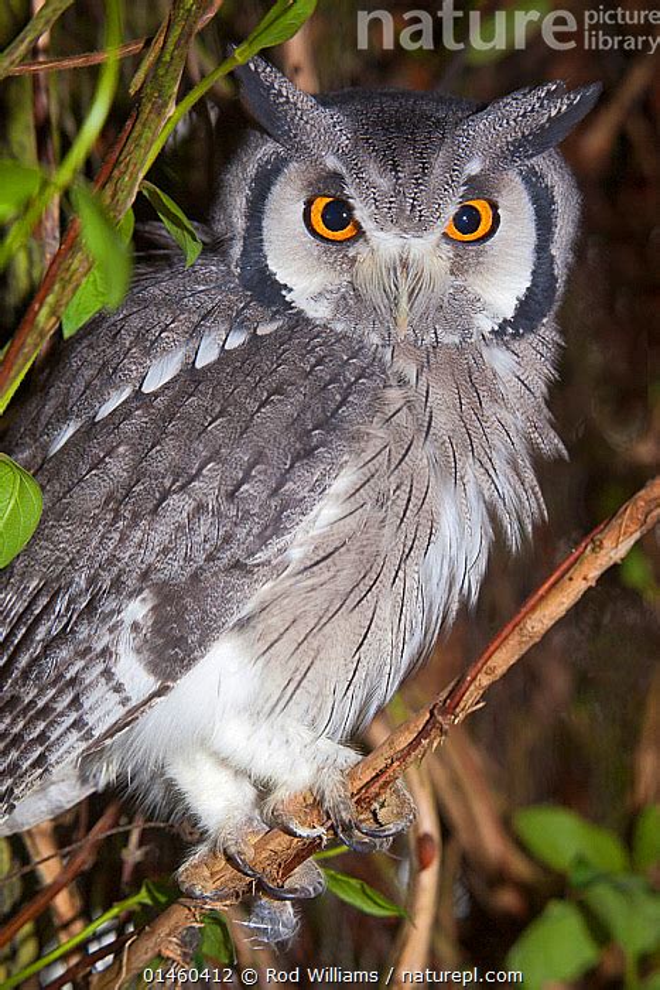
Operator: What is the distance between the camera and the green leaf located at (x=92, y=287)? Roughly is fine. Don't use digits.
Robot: Thirty-eight centimetres
